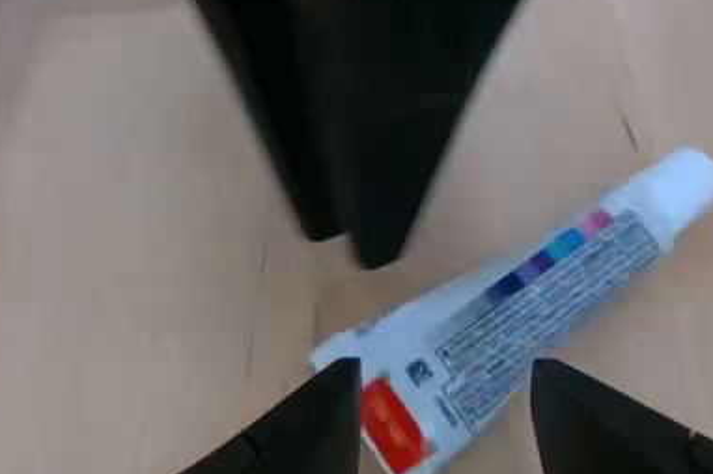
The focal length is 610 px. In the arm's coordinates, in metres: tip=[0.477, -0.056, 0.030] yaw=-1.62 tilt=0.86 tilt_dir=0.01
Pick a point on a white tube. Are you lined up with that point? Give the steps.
White tube: pixel (514, 318)
Where the gripper would land, going straight down: (450, 422)
Offset right in the picture ≈ 0.016 m
Offset up in the picture ≈ 0.023 m
Picture right, in the arm's axes = (cos(yaw), sin(yaw)) = (cos(-1.62), sin(-1.62)) = (-0.049, -0.999)
Picture up, in the arm's axes = (-sin(yaw), cos(yaw)) = (0.999, -0.049)
Move = offset right × picture right + offset up × picture up = 0.016 × (-0.049, -0.999) + 0.023 × (0.999, -0.049) = (0.022, -0.017) m
New position = tip + move = (0.477, -0.056) + (0.022, -0.017) = (0.499, -0.073) m
Distance to move = √(0.022² + (-0.017)²) = 0.028 m
Lined up (within 0.02 m)? 0.028 ≥ 0.02, so no
